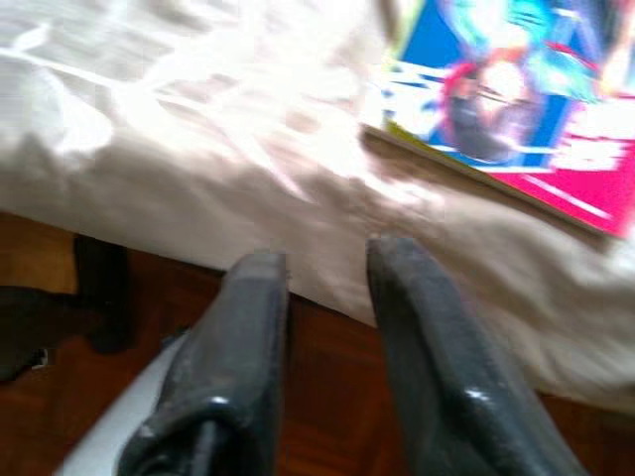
> How far does the camera sit from pixel (18, 58)? Use m.
~0.208 m
> How much is the distance from pixel (157, 28) to pixel (255, 229)? Use m.
~0.125 m
> I need to know: is pixel (378, 124) over 0.5 m from the camera?
no
> Tell me the distance from the viewpoint to pixel (255, 229). Use m.
~0.254 m
> What's the depth to pixel (320, 100)? Use m.
~0.217 m
